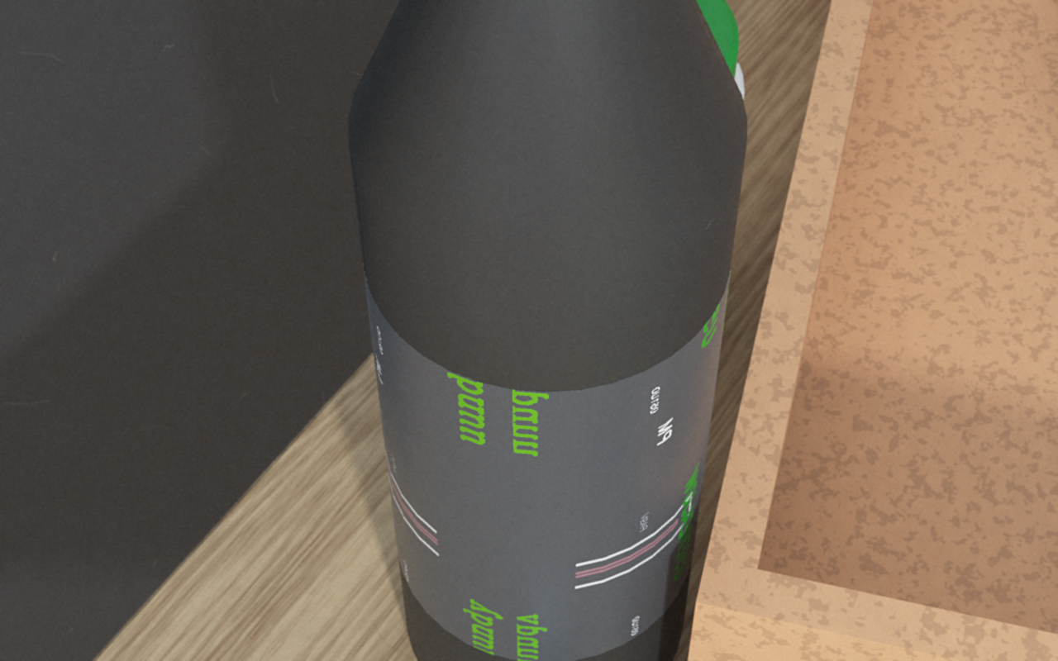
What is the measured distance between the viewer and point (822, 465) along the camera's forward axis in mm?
501

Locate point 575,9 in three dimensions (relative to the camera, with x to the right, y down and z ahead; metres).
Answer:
(0.008, -0.053, 0.288)

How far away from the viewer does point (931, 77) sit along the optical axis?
0.601 metres

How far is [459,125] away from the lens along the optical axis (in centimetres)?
30.1

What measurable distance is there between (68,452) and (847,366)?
15.27 inches

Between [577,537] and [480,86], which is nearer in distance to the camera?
[480,86]

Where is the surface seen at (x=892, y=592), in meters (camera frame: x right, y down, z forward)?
(0.099, 0.071, 0.475)

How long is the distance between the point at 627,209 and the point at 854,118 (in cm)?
30.0

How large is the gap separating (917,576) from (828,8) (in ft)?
0.782

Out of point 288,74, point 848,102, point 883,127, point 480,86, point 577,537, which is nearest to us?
point 480,86

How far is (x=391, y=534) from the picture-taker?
0.493 metres

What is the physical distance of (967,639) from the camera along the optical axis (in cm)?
38.6

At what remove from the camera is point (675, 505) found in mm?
394

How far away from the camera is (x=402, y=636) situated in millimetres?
473

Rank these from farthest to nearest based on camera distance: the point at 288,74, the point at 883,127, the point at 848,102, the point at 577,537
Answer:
the point at 288,74 → the point at 883,127 → the point at 848,102 → the point at 577,537

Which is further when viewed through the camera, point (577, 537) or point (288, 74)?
point (288, 74)

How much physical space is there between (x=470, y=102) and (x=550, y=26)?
2.0cm

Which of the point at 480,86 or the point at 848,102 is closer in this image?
the point at 480,86

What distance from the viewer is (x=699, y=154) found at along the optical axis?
12.32 inches

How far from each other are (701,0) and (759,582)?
167 millimetres

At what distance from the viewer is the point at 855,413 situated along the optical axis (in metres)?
0.513

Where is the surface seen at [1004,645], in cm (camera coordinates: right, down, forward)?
(10.4, 6.9, 38.5)

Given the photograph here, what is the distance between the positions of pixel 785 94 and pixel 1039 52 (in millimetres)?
90
